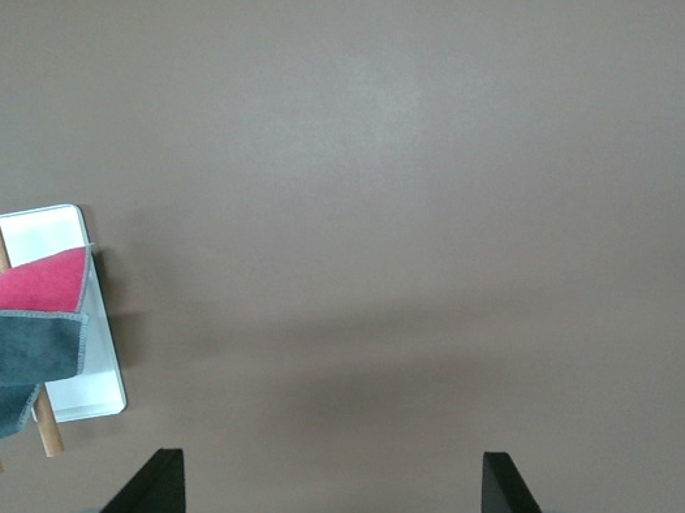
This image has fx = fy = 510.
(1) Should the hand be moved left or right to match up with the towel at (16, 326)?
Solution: left
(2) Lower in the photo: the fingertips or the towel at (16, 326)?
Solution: the fingertips
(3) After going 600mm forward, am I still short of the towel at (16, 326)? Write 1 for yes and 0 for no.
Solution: 0
